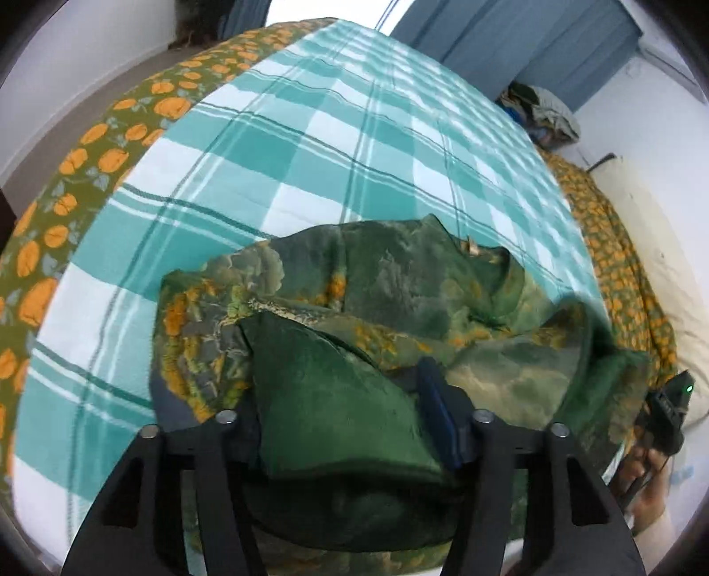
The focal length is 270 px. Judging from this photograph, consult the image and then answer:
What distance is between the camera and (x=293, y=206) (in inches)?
10.28

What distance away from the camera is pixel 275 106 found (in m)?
0.310

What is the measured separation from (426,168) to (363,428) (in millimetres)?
424

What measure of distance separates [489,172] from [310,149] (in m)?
0.446

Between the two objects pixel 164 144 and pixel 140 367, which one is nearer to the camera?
pixel 140 367

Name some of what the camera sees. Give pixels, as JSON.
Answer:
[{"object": "orange-flowered green bedspread", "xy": [75, 177]}, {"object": "green brocade jacket", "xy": [399, 305]}]

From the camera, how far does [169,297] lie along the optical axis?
0.156 m

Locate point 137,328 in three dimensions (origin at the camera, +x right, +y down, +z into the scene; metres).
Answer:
(-0.158, 0.025, 0.154)

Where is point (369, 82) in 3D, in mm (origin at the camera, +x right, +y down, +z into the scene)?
(34, -479, 485)

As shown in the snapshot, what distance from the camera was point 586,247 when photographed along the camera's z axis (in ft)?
2.611

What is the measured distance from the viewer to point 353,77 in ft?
1.530

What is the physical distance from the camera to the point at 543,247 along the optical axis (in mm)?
524

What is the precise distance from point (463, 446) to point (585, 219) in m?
1.377

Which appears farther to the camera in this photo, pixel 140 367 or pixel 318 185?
pixel 318 185

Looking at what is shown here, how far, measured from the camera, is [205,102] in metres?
0.260

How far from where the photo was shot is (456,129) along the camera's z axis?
1.876 feet

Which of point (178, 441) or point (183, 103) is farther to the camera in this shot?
point (183, 103)

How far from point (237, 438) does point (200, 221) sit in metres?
0.200
